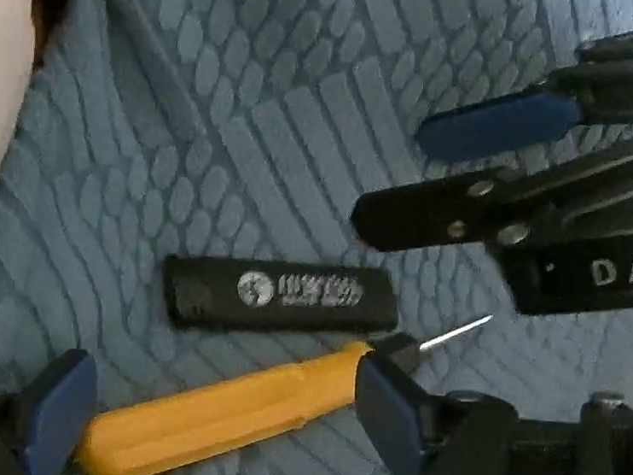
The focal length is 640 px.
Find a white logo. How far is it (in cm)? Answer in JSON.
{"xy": [254, 285], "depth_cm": 20.2}
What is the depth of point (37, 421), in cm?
10.3
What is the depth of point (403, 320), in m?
0.223
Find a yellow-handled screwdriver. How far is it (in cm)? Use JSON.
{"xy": [183, 428], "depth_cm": 15.8}
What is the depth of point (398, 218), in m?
0.170
